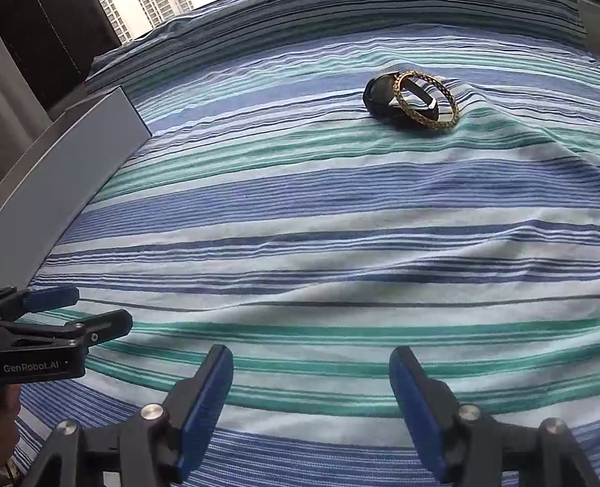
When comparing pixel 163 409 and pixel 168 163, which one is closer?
pixel 163 409

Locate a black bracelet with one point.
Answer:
[377, 98]

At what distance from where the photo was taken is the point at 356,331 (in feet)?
0.531

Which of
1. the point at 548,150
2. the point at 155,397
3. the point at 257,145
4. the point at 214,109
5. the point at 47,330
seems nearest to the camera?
the point at 47,330

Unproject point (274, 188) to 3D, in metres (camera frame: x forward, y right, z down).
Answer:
(0.254, -0.021, -0.045)

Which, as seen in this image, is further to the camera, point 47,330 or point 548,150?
point 548,150

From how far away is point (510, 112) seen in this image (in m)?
0.239

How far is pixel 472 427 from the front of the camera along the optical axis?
6.2 cm

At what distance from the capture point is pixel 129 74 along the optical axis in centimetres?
61.7

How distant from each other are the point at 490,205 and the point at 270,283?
0.519 ft

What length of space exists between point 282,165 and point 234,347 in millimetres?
163

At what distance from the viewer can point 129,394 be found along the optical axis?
17.3cm

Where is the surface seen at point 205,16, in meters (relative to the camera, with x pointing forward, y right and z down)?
(0.514, -0.202, -0.487)

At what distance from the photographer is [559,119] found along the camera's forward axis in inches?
8.73

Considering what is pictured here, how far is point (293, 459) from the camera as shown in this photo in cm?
12.8

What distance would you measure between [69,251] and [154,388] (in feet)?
0.816

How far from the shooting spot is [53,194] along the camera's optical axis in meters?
0.313

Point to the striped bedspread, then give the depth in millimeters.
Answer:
[365, 240], 195 millimeters

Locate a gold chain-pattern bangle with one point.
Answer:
(437, 110)

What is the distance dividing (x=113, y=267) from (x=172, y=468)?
249mm
